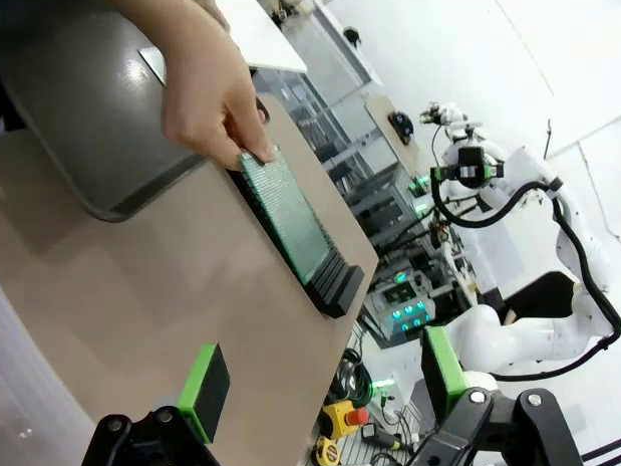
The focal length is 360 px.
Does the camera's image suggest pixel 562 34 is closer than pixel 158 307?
No

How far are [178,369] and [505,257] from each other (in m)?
2.447

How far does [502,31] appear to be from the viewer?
10.107ft

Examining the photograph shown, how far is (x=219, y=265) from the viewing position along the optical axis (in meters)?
0.538

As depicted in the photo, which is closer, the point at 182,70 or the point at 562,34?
the point at 182,70

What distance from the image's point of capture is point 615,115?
9.596 feet

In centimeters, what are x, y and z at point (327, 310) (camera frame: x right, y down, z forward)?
(3.3, 15.1, 69.4)

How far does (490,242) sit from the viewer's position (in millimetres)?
2356

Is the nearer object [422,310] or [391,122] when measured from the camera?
[391,122]

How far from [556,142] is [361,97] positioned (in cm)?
226.9

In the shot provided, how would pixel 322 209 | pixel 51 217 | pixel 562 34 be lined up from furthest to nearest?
pixel 562 34, pixel 322 209, pixel 51 217

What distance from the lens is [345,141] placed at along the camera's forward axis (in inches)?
153.09

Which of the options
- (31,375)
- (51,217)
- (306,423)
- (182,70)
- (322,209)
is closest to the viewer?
(31,375)

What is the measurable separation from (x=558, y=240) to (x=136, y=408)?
3.026ft

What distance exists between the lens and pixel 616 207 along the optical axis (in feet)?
10.832

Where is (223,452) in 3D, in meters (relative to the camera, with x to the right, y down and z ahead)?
(-0.108, 0.269, 0.382)

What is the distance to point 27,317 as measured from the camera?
27.2 centimetres

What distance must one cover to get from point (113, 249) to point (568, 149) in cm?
440.5

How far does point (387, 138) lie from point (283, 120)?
134.1 cm

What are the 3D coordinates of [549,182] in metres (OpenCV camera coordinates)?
(0.561, -0.122, 0.723)

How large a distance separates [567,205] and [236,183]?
75.4cm

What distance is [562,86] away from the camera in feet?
10.079

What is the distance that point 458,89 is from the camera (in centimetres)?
352.2
